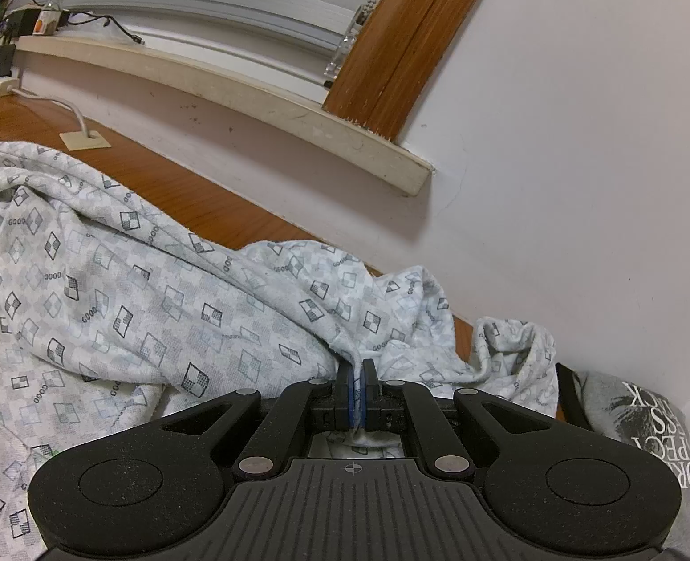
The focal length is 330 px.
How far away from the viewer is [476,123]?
25.6 cm

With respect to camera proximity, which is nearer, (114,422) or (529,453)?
(529,453)

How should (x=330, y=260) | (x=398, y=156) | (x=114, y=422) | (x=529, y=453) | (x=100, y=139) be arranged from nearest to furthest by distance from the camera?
1. (x=529, y=453)
2. (x=114, y=422)
3. (x=330, y=260)
4. (x=398, y=156)
5. (x=100, y=139)

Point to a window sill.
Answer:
[259,103]

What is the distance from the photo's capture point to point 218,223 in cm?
26.5

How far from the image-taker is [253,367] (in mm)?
113

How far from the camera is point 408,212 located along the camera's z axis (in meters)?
0.302

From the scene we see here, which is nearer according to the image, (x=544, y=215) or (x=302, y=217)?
(x=544, y=215)

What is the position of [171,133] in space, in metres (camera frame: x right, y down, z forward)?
(-0.201, -0.171, 0.324)

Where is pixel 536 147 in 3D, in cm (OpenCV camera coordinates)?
(17.2, -12.1, 24.9)

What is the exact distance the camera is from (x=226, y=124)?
12.12 inches

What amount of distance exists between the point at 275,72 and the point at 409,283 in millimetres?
339

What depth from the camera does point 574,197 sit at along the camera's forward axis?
25.6cm

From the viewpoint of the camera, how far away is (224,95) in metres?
0.257

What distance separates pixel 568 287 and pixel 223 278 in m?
0.320

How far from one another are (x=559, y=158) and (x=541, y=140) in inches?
0.95

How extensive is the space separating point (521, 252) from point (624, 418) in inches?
8.61

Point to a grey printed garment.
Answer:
(637,414)

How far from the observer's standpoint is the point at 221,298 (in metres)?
0.126
